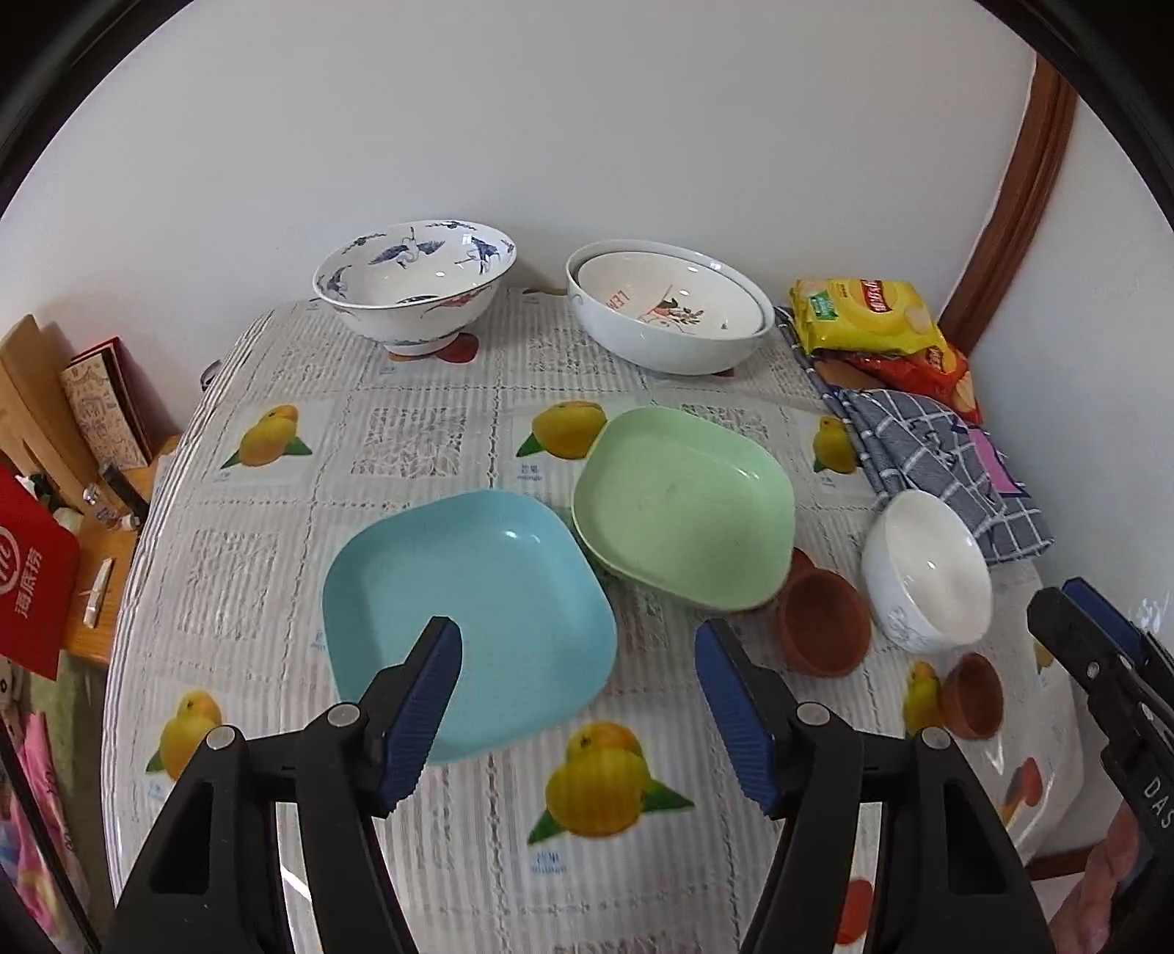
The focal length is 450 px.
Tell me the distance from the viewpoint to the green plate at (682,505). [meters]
About 0.307 meters.
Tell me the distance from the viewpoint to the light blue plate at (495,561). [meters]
About 0.255 meters.
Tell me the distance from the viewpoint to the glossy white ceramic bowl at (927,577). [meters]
About 0.272 meters.
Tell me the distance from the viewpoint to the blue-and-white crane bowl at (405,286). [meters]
About 0.389 meters.
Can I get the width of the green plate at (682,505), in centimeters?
About 14.5 centimeters.
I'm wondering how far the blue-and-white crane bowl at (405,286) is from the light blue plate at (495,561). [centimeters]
About 31.4 centimeters.
